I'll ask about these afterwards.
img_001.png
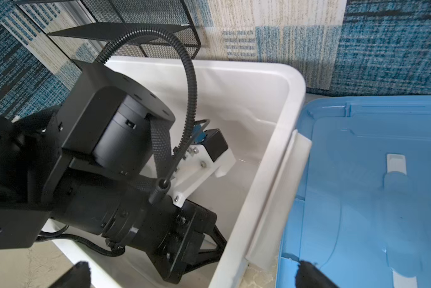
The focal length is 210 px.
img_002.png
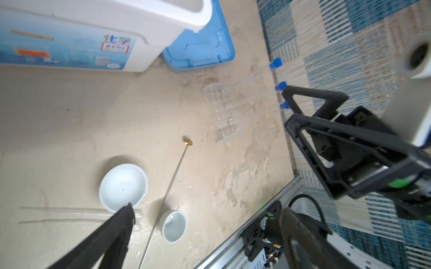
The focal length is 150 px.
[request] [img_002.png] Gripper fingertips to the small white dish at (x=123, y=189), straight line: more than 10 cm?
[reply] Yes
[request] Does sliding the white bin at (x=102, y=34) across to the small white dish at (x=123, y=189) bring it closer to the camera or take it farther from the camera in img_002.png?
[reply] farther
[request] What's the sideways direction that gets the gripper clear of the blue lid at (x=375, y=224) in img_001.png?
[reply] left
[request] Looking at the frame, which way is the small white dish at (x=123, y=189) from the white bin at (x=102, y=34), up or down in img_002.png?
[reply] down
